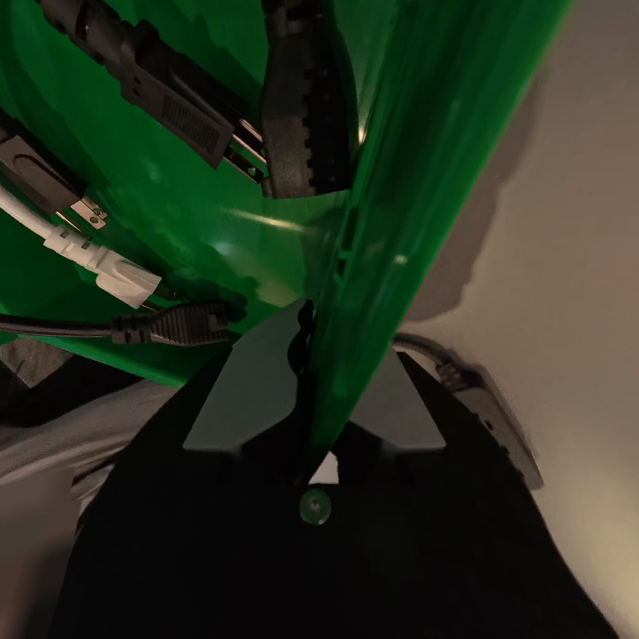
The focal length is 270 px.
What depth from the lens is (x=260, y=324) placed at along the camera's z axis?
0.361 feet

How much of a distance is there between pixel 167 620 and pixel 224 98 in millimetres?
130

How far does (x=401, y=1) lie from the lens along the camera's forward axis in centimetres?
8.7

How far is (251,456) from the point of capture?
0.211 ft

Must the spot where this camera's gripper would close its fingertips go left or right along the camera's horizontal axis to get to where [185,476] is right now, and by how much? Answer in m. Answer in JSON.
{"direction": "left", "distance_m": 0.028}

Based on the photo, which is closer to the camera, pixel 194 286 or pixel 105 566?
pixel 105 566

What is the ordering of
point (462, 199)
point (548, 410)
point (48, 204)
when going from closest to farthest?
point (462, 199) < point (48, 204) < point (548, 410)

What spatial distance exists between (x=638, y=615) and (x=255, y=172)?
0.555m

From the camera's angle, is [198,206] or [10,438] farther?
[10,438]

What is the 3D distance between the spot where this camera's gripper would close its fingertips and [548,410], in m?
0.227

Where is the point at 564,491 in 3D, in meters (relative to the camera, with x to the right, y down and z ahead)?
(0.234, 0.164, 0.255)

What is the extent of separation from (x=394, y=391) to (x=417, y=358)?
0.186 m

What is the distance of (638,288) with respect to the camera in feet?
0.555

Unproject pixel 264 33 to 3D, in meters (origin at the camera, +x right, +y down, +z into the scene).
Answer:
(-0.020, -0.102, 0.096)

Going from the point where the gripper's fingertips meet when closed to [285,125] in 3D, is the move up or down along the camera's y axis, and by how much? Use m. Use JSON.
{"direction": "up", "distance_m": 0.054}

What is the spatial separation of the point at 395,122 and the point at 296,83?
0.032 metres

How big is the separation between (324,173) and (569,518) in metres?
0.392

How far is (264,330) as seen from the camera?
107 millimetres

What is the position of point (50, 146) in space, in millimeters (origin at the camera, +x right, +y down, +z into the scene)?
(-132, -84, 131)

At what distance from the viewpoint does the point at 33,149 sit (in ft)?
0.390

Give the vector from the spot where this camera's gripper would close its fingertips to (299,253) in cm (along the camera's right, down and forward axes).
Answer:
(-1.0, -3.1, 0.4)

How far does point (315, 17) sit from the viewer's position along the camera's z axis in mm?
75

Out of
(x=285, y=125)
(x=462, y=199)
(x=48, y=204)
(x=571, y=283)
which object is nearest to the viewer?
(x=462, y=199)

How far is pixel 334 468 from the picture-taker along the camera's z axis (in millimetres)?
382

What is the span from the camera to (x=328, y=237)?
0.140 m

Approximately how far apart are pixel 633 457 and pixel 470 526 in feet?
0.957

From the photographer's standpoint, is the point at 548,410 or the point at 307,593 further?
the point at 548,410
